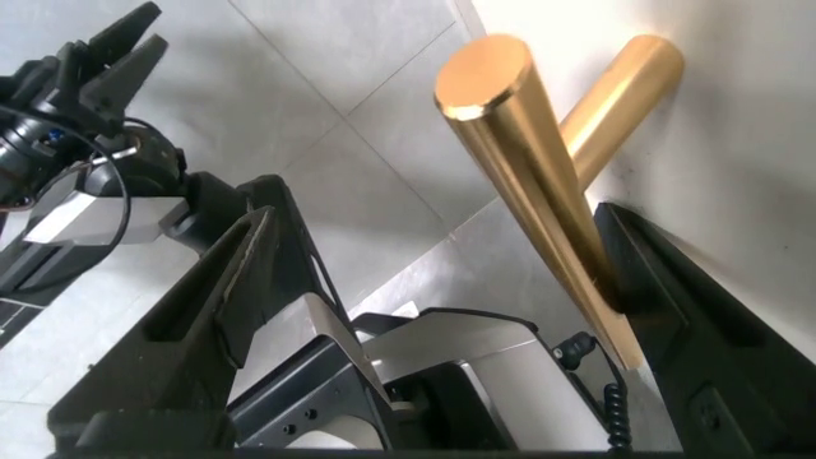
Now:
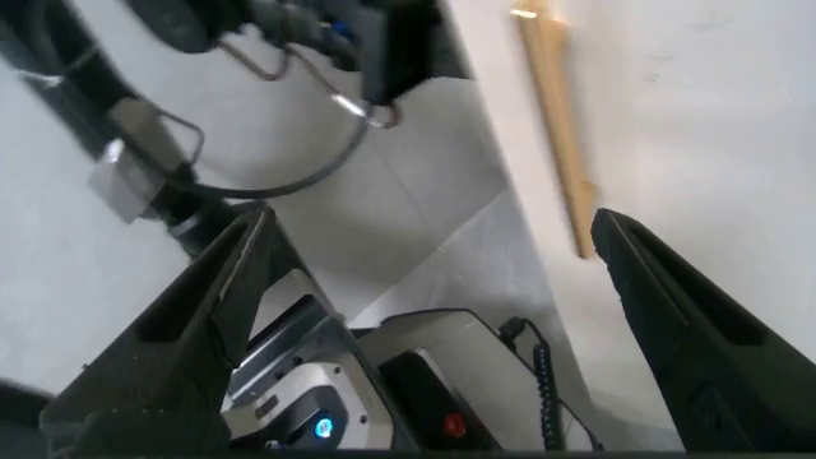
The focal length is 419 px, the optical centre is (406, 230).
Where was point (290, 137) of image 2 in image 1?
[273, 145]
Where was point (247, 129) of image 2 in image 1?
[220, 141]
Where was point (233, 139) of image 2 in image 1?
[206, 153]
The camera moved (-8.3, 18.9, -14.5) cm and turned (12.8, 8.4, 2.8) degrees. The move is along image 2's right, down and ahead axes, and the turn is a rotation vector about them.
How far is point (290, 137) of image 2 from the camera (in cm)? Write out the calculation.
In image 1: (273, 145)
Lens distortion: small
Without the rotation = (273, 145) rotated by (-12.8, -8.4, -2.8) degrees = (203, 246)
Shift in y = 246 − 137 = 109 px
Pixels from centre = 246 − 230 = 16 px
Depth = (focal length × move down − pixels from centre × move ahead) / shift = (419 × 18.9 − 16 × (-14.5)) / 109 = (7919.1 − (-232)) / 109 = 8151.1 / 109 = 74.8 cm
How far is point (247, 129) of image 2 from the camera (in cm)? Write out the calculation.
In image 1: (220, 141)
Lens distortion: small
Without the rotation = (220, 141) rotated by (-12.8, -8.4, -2.8) degrees = (143, 244)
Shift in y = 244 − 129 = 115 px
Pixels from centre = 244 − 230 = 14 px
Depth = (focal length × move down − pixels from centre × move ahead) / shift = (419 × 18.9 − 14 × (-14.5)) / 115 = (7919.1 − (-203)) / 115 = 8122.1 / 115 = 70.6 cm
